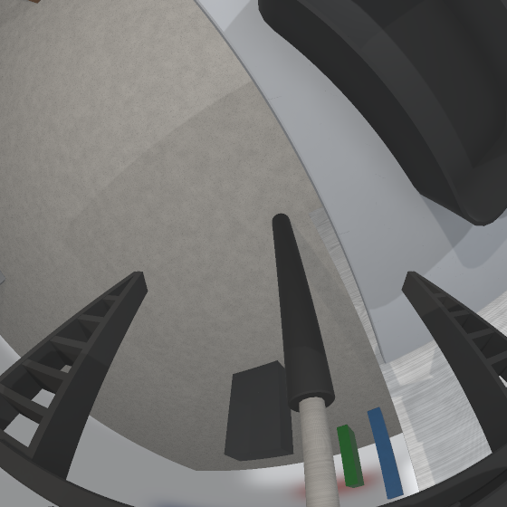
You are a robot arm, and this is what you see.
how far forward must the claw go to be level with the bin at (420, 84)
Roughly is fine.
0.16 m
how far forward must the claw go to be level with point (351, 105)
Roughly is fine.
0.16 m
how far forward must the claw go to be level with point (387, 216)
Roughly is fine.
0.16 m
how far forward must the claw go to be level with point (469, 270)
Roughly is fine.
0.16 m
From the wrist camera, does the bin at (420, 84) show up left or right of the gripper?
Right
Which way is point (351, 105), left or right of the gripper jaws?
Right
